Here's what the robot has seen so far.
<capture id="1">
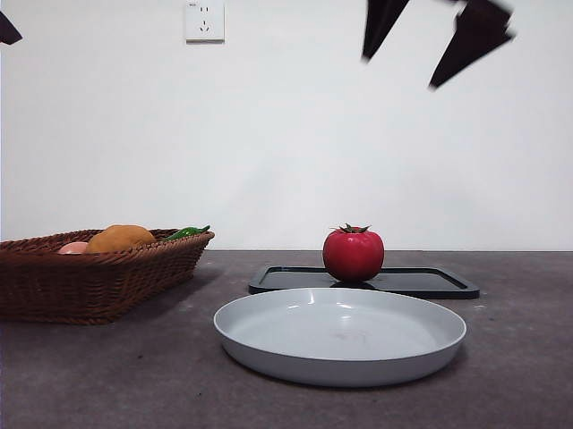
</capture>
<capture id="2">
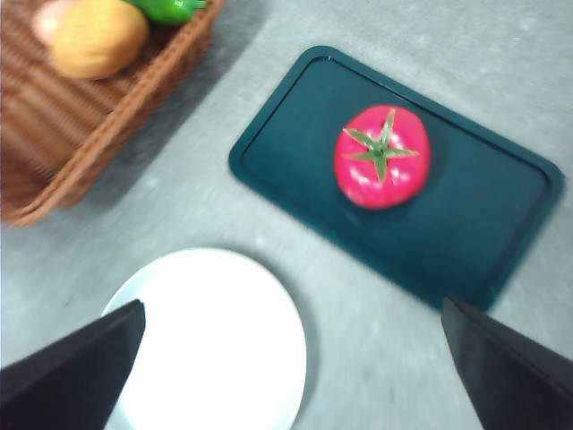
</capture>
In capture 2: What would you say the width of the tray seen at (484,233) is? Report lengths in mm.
~158 mm

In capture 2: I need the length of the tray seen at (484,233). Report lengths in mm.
~262 mm

